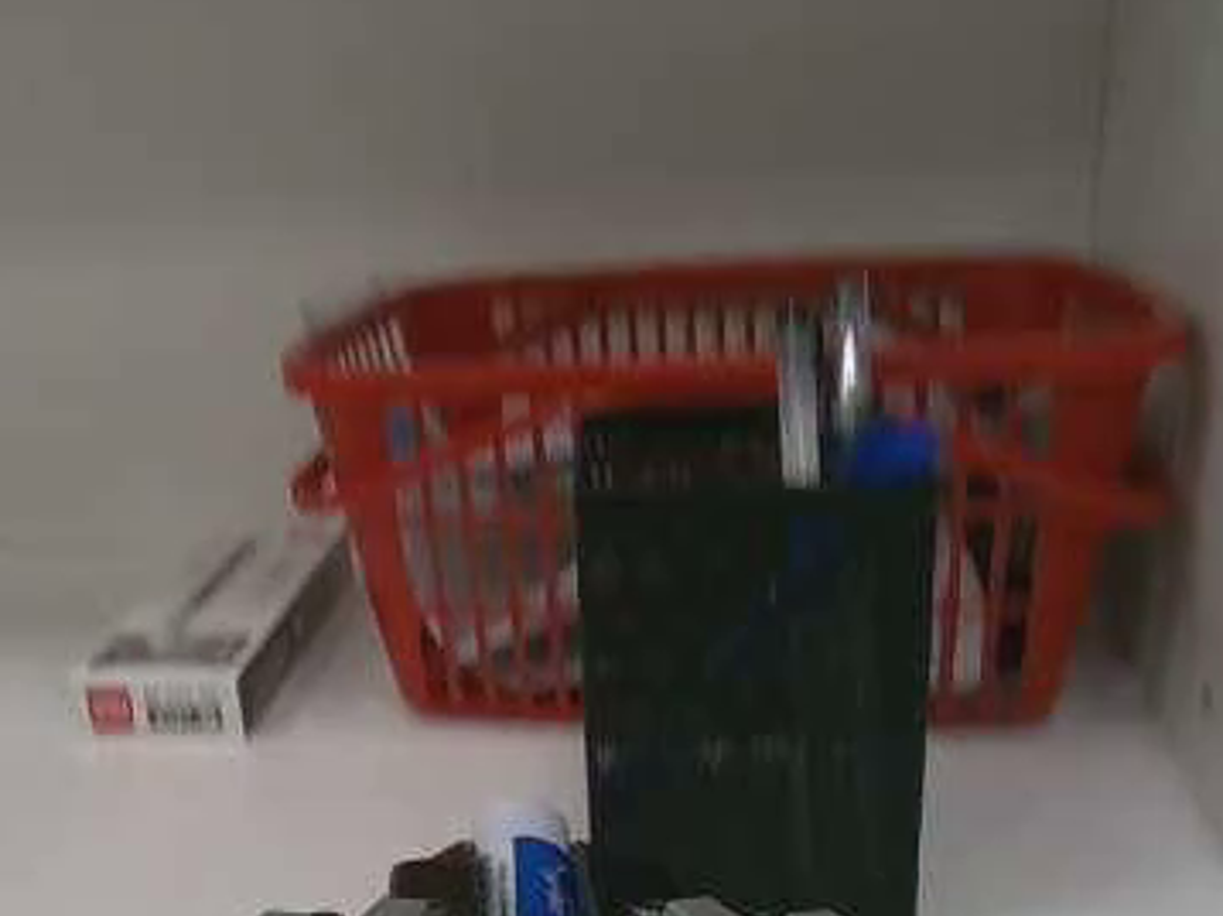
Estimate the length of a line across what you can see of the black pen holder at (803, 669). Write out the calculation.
Physical size ≈ 7.0 cm
Endpoints: (585, 669), (927, 669)
Size in the image = 927 - 585 = 342 px
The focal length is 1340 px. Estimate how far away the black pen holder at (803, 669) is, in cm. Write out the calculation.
Distance = focal length · physical size / size in the image = 1340 · 7.0 / 342 = 27.4 cm
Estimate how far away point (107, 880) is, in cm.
35.2
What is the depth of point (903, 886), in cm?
29.2
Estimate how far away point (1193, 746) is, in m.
0.345
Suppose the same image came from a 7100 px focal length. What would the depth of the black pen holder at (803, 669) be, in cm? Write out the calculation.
Distance = focal length · physical size / size in the image = 7100 · 7.0 / 342 = 145.3 cm
